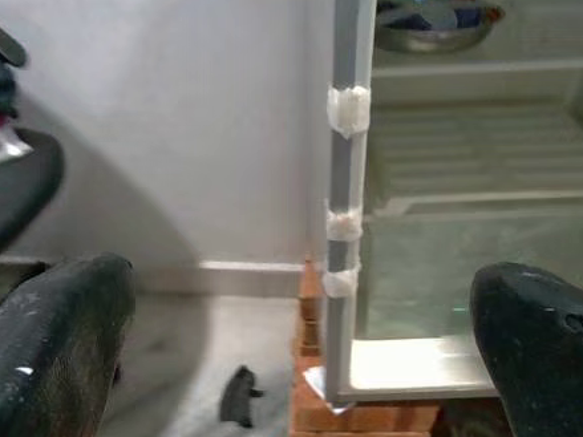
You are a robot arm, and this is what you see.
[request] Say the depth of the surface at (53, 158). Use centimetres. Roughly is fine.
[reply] 81cm
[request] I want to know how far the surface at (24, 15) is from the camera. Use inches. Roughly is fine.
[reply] 35in
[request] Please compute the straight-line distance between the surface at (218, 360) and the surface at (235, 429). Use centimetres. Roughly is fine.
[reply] 16cm
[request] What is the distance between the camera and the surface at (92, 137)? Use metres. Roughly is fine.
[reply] 0.99m
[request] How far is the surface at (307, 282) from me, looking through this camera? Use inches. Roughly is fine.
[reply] 38in
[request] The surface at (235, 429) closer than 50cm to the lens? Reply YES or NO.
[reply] NO
